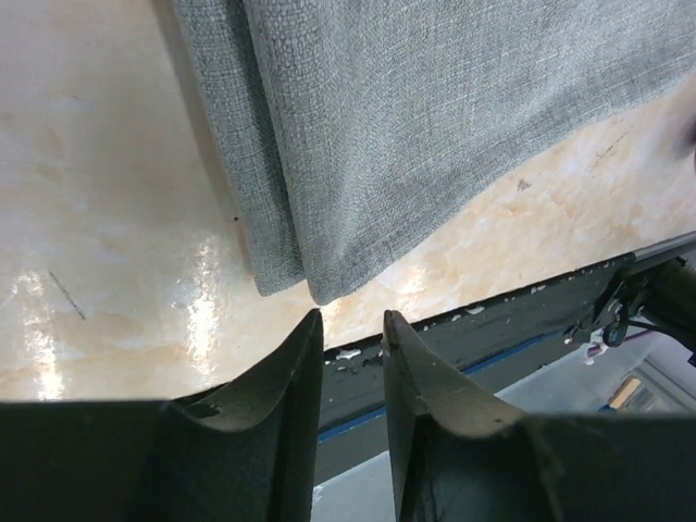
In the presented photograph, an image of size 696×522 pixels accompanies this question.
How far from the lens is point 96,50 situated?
95mm

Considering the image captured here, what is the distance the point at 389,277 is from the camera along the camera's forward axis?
207 millimetres

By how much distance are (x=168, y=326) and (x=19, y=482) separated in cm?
12.7

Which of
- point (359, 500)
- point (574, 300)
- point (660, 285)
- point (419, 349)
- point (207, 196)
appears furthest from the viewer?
point (660, 285)

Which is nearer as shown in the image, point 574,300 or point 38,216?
point 38,216

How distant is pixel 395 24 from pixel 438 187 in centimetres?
6.2

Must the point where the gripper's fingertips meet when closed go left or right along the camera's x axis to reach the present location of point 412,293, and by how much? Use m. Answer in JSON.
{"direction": "right", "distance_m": 0.029}

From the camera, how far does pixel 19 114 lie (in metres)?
0.094

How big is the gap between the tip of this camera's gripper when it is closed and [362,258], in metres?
0.023

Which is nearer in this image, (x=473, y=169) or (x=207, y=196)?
(x=207, y=196)

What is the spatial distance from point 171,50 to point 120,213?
4.2 centimetres

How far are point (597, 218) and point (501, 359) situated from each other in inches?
4.70

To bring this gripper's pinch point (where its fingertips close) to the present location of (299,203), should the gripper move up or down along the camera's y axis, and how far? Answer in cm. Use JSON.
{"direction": "up", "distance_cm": 3.5}

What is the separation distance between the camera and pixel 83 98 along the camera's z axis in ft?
0.324

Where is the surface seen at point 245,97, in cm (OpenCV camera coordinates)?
(-2.4, -3.8, 10.8)

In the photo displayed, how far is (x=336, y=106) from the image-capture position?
112 mm

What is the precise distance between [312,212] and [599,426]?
103mm

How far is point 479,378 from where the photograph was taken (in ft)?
1.118

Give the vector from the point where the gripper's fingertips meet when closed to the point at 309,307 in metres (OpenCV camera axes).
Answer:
(-0.017, -0.001, 0.038)

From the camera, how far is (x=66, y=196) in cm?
10.9

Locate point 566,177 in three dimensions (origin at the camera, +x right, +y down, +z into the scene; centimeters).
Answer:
(11.4, -4.4, 24.4)

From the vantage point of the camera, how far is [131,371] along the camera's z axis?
0.506ft

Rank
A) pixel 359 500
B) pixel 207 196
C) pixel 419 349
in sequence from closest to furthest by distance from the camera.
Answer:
1. pixel 419 349
2. pixel 207 196
3. pixel 359 500

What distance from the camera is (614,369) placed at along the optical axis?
26.17 inches

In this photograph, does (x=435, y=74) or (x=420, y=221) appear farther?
(x=420, y=221)

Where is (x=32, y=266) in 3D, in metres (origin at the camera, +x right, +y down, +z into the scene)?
(-0.077, 0.001, 0.114)
